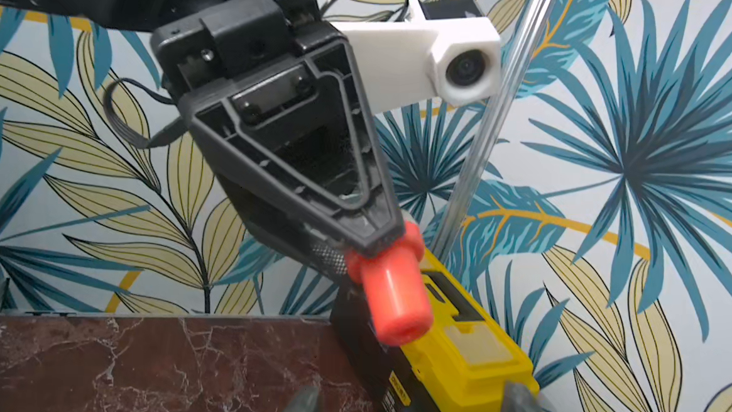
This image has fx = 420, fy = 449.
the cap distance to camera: 12 centimetres
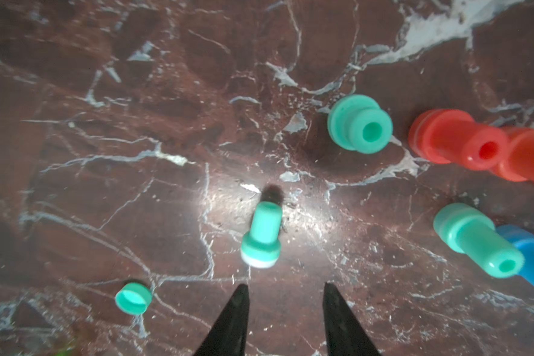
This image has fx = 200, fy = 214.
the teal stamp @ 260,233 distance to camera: 13 centimetres
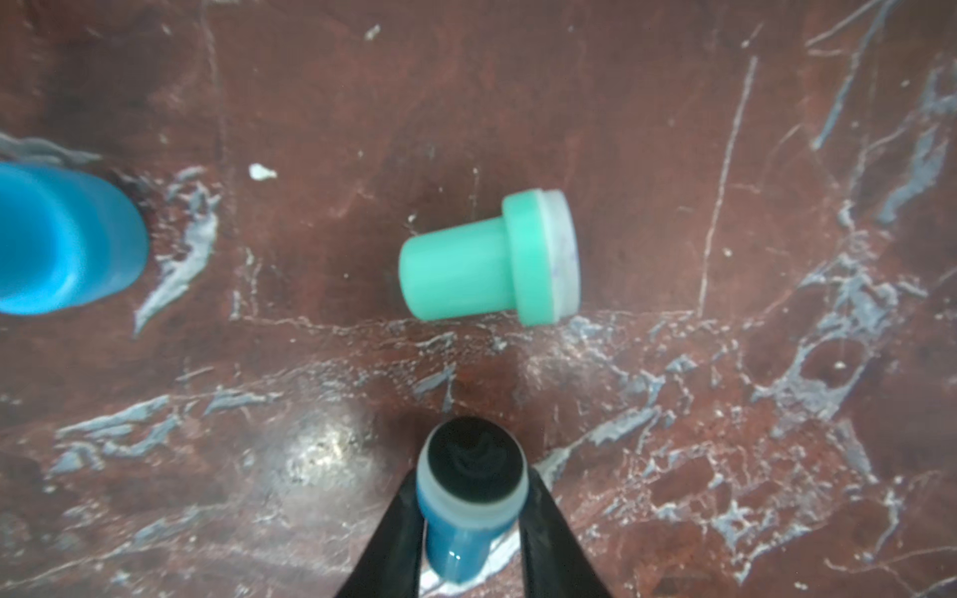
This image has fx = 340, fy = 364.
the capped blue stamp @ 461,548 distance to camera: 8 centimetres
